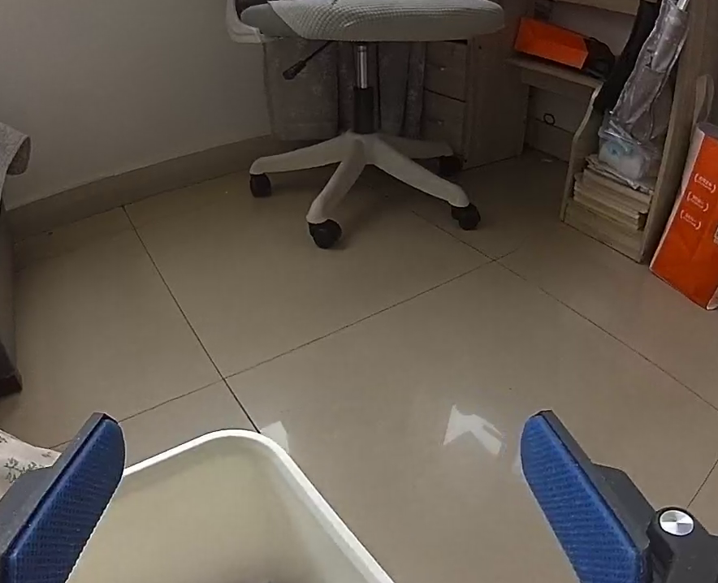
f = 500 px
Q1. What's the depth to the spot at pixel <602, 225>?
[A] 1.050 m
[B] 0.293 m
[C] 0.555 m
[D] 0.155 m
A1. A

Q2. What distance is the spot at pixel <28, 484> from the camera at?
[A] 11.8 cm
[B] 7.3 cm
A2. B

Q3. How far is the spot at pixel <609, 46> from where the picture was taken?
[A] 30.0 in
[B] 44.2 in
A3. B

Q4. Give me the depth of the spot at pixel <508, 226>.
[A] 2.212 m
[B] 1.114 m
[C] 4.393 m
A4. B

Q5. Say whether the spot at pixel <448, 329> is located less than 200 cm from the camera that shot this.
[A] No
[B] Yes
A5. B

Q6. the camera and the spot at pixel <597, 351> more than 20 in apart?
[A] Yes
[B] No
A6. A

